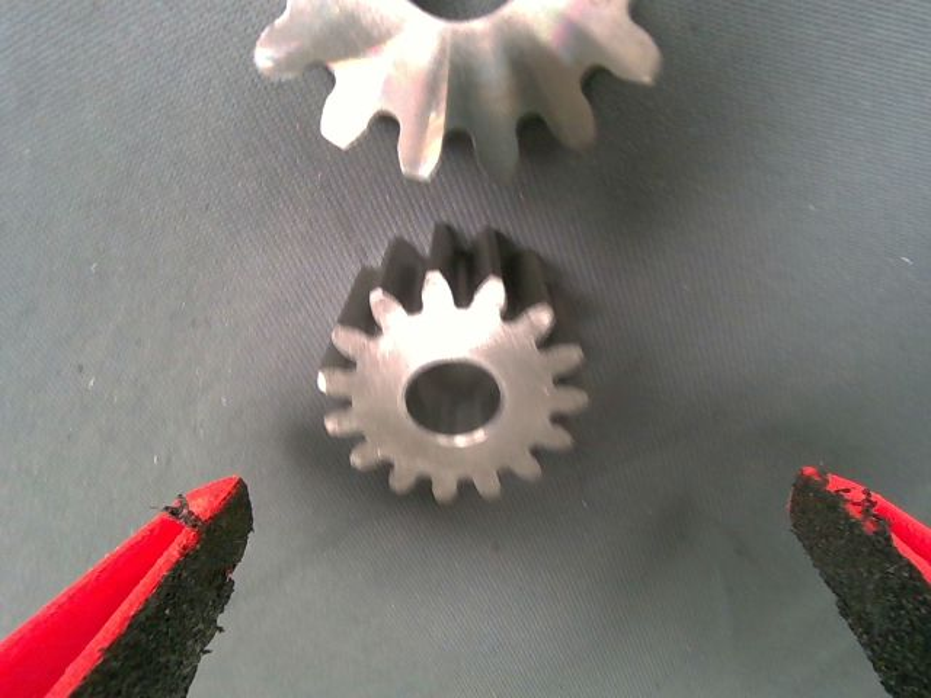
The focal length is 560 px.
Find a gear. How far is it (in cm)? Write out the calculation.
Position in the image: (444, 374)
Opposite edges: (388, 252), (499, 486)
Apparent size = sqrt((499 - 388)**2 + (486 - 252)**2) = 259 px
True size ~ 4.4 cm
Distance from the camera = focal length * true size / apparent size = 560 * 4.4 / 259 = 9.5 cm
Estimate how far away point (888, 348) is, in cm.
11.2
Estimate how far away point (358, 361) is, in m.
0.085
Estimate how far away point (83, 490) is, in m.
0.129
